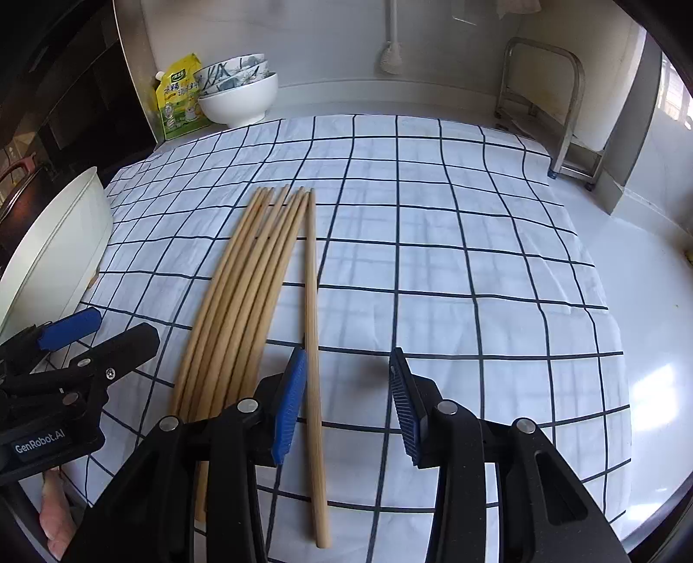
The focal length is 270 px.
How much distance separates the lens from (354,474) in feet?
0.331

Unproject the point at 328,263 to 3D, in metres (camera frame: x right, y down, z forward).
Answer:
(-0.012, -0.020, 0.168)

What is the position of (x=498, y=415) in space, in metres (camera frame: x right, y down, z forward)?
(0.075, 0.060, 0.108)

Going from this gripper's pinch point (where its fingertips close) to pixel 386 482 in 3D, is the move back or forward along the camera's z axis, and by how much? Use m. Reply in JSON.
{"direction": "back", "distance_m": 0.032}

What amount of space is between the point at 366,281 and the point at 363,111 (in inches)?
12.86

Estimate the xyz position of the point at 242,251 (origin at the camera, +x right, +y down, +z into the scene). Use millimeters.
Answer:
(-74, -31, 174)

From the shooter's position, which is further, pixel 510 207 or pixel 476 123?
pixel 476 123

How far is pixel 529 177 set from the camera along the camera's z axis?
0.218 metres

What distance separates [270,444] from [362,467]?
2.26 inches

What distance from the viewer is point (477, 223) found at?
0.180 metres

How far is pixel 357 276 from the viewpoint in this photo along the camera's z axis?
16.2cm

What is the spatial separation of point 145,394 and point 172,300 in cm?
6.9

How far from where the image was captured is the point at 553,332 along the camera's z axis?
127 mm

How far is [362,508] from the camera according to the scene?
0.298 ft

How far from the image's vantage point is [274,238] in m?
0.179

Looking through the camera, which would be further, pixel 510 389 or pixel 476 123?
pixel 476 123

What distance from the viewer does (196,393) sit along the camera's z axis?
12.3cm

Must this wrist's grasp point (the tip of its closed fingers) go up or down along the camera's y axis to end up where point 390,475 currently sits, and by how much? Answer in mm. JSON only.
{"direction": "down", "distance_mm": 44}

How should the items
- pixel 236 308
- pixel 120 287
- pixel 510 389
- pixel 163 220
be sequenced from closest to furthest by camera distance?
pixel 510 389 < pixel 236 308 < pixel 120 287 < pixel 163 220

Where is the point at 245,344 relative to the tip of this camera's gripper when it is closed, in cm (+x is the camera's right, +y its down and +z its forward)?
(-5.7, -1.0, 0.7)

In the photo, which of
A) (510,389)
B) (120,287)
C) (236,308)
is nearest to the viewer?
(510,389)

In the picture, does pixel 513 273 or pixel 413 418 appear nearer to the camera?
pixel 413 418

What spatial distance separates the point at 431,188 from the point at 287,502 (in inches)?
9.42

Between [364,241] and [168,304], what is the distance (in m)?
0.147

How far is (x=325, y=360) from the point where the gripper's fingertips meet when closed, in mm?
14

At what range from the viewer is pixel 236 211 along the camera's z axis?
8.21 inches

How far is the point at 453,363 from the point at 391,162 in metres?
0.198
